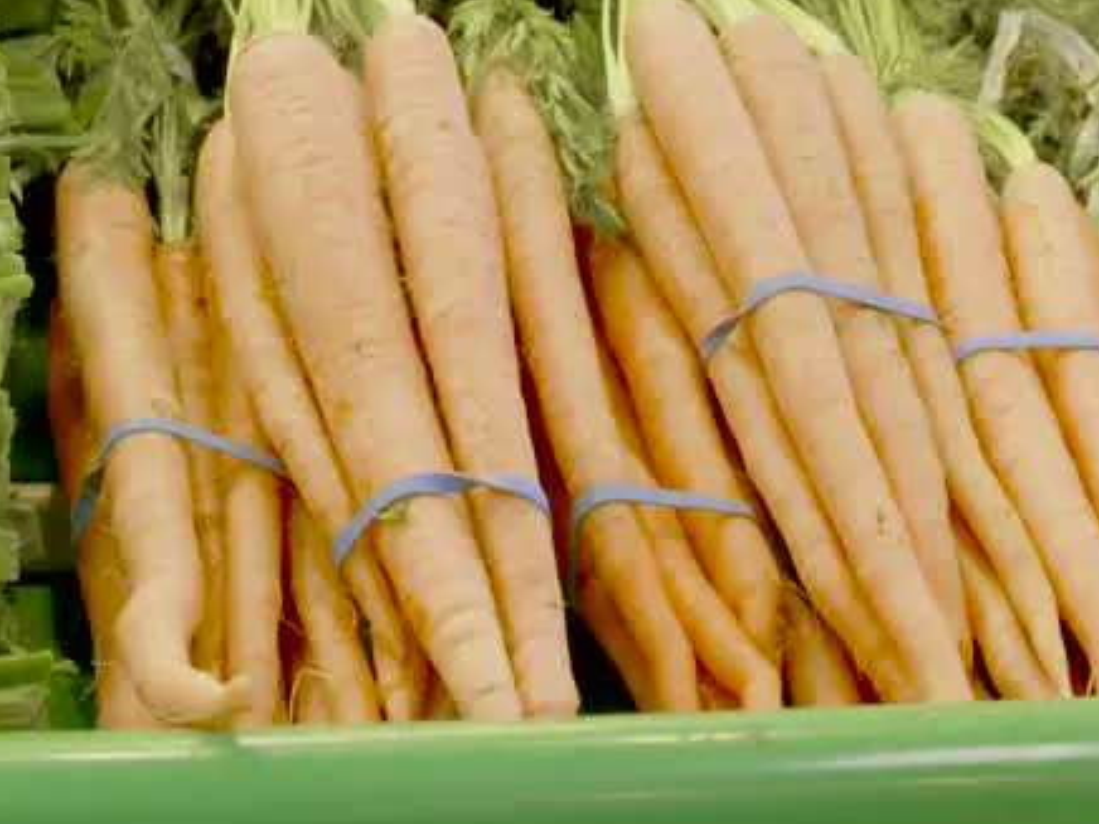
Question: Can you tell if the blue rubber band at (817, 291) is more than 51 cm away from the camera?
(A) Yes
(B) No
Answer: A

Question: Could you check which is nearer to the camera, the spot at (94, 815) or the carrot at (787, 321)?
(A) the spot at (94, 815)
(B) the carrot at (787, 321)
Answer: A

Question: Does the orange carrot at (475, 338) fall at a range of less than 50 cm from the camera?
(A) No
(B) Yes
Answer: A

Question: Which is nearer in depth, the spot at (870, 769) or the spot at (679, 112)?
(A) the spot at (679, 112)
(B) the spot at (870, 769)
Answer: B

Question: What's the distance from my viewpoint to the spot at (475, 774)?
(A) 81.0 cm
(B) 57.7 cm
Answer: B

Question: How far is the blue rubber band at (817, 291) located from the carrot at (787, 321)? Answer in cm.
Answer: 1.4 cm.

